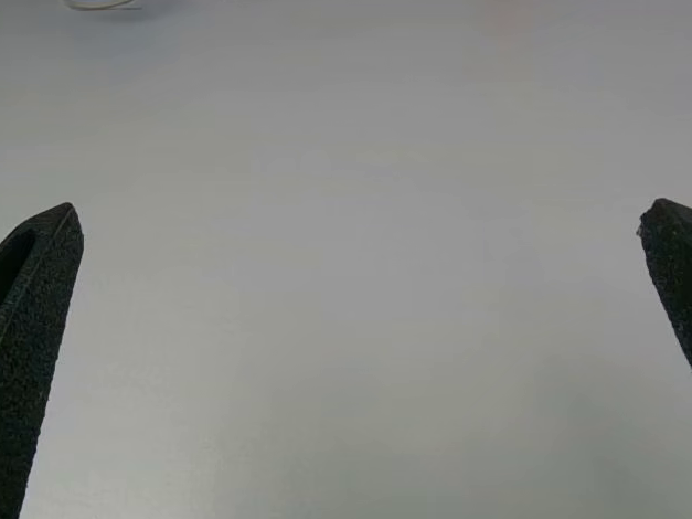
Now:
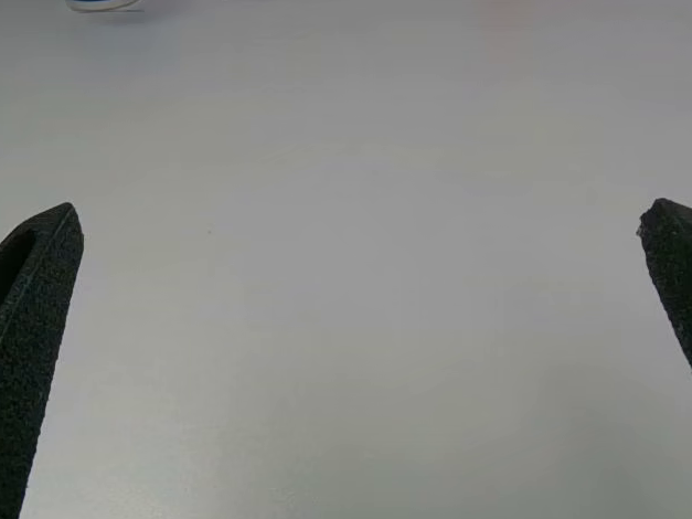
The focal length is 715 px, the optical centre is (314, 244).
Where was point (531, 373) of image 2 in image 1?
[533, 376]
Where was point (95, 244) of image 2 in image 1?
[94, 246]
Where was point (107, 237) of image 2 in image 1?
[108, 239]
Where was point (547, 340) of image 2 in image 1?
[550, 343]
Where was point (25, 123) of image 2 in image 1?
[24, 122]
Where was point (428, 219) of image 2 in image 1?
[429, 219]
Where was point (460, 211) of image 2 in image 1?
[462, 212]
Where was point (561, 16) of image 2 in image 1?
[562, 13]
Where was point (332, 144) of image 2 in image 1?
[333, 143]
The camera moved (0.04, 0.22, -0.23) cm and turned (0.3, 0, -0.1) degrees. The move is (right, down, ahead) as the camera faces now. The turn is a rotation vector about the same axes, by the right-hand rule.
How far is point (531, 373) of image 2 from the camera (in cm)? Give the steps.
Same point in image 1: (533, 376)
Lens distortion: small
With the camera's turn undone = (533, 376) rotated by (-0.3, 0, 0.1) degrees = (533, 380)
Shift in y = 380 - 373 = 7 px, too small to triangulate
Estimated depth ≈ 25.7 cm
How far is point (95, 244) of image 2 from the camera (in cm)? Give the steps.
Same point in image 1: (94, 246)
Lens distortion: small
With the camera's turn undone = (94, 246) rotated by (-0.3, 0, 0.1) degrees = (94, 249)
Shift in y = 249 - 244 = 5 px, too small to triangulate
Estimated depth ≈ 32.1 cm
